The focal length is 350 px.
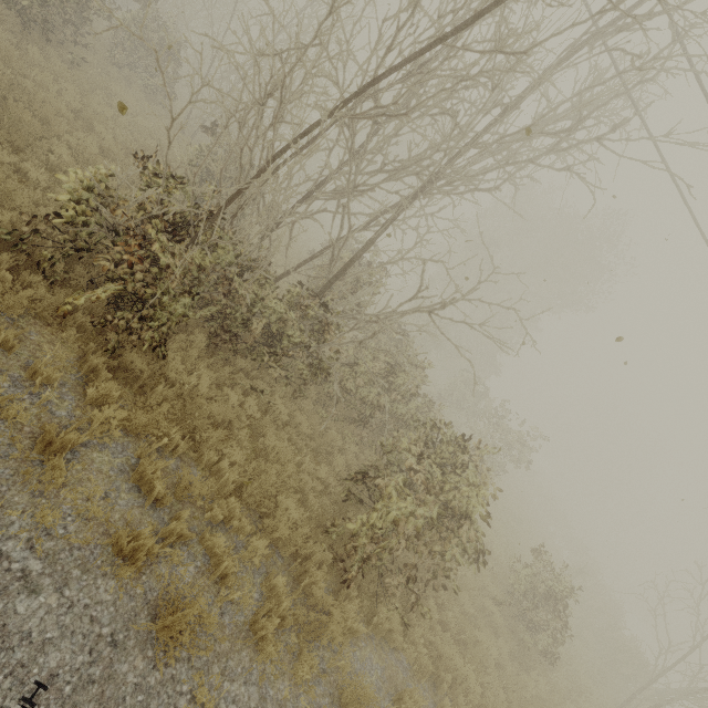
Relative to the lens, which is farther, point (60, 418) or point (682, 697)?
point (682, 697)

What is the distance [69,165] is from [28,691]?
883 cm

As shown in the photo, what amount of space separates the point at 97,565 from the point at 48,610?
501 millimetres

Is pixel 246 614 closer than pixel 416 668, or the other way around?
pixel 246 614

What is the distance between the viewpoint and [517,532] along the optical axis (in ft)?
54.4

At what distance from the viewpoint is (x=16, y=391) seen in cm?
403

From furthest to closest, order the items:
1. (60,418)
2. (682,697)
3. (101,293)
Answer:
(682,697), (101,293), (60,418)

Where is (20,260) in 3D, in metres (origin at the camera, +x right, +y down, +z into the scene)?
(-4.63, -1.30, 4.91)

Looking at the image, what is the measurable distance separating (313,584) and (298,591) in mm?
322

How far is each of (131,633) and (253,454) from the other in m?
3.45

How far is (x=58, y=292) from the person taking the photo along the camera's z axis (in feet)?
17.4

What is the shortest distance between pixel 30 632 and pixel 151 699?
1247mm

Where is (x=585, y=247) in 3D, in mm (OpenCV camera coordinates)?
(17983, -8284, 27469)

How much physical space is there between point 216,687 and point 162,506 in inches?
78.1

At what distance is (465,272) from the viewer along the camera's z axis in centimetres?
2583

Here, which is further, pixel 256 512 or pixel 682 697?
pixel 682 697

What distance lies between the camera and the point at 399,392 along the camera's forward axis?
394 inches

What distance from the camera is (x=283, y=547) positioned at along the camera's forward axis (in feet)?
18.5

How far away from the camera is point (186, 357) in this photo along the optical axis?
632 centimetres

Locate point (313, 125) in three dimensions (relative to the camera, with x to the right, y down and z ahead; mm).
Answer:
(-515, -2914, 4516)

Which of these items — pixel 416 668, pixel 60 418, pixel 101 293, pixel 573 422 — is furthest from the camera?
pixel 573 422

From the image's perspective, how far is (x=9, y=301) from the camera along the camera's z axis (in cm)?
446

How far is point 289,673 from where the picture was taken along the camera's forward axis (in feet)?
14.6
